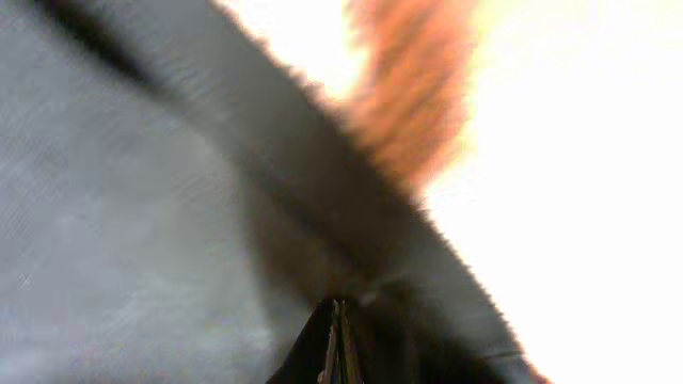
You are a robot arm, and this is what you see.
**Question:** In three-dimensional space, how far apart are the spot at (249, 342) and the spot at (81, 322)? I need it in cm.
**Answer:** Close to 5.8 centimeters.

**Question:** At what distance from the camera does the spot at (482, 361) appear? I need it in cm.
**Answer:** About 10.1 centimeters from the camera.

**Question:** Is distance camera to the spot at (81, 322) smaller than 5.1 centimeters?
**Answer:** no

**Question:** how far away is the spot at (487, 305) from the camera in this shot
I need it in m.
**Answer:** Looks like 0.091 meters.

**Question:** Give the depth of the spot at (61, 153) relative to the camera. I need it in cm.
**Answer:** Depth: 8.6 centimeters.

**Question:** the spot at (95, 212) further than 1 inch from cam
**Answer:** yes

